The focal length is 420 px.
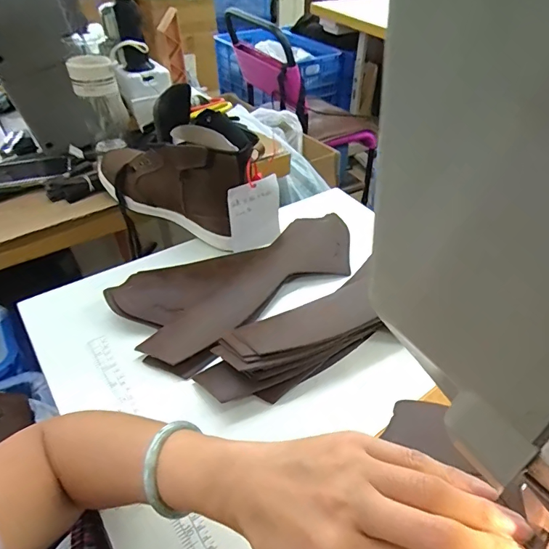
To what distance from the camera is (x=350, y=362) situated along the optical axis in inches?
18.99

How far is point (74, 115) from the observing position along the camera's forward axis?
2.381ft

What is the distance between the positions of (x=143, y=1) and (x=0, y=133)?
79.93 inches

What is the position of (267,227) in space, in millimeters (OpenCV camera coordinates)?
(-9, -67, 621)

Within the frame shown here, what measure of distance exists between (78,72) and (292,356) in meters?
0.529

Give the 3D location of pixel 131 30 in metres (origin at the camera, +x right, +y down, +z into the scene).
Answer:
(-0.267, -0.458, 0.840)

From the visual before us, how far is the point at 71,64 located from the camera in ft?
2.165

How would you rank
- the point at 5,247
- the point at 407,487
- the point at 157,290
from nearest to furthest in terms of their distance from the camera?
the point at 407,487
the point at 157,290
the point at 5,247

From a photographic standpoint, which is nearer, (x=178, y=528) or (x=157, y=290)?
(x=178, y=528)

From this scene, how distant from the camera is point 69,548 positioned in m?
0.443

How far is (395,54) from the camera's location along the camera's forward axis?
0.087 metres

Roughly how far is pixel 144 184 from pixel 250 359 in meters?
0.337

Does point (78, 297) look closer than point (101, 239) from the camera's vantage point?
Yes

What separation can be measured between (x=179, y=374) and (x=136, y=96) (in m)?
0.600

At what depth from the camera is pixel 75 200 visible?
682 mm

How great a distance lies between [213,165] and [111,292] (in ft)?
0.654

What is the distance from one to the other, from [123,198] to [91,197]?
52 mm

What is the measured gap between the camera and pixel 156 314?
51.4 centimetres

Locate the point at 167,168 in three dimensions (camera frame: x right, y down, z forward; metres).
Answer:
(-0.138, -0.138, 0.573)

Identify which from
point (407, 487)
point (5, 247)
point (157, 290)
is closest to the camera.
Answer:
point (407, 487)

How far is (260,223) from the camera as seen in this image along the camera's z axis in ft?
2.011

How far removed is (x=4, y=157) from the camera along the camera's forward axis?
0.807 m

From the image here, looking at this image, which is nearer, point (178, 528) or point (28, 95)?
point (178, 528)
